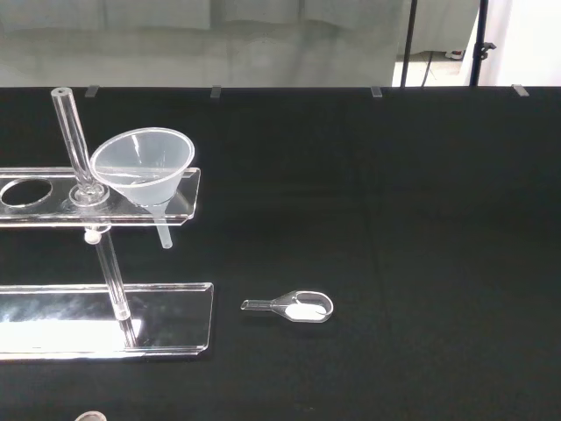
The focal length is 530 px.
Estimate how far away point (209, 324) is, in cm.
60.7
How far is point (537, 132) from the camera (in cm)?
93.9
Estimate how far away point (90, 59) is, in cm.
135.7
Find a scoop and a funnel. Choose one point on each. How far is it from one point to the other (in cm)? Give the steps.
Scoop: at (294, 306), depth ≈ 61.8 cm
Funnel: at (143, 165), depth ≈ 50.1 cm
Offset in the image plane ≈ 21.0 cm
Depth offset = 61.8 − 50.1 = 11.7 cm
Straight-line distance = √(offset in the image plane² + depth offset²) = √(21.0² + 11.7²) = 24.0 cm
